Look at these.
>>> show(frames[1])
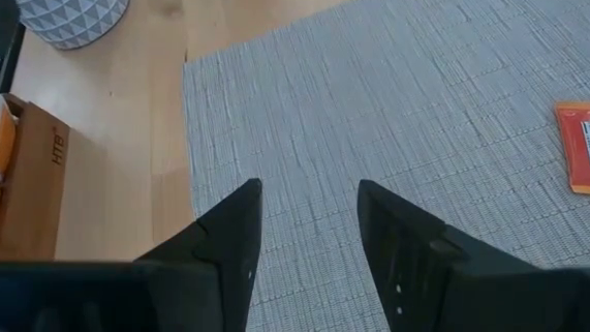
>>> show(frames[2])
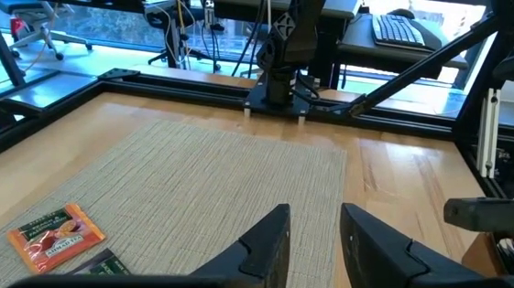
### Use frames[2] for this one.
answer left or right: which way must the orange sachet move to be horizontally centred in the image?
right

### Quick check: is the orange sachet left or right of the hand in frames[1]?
right

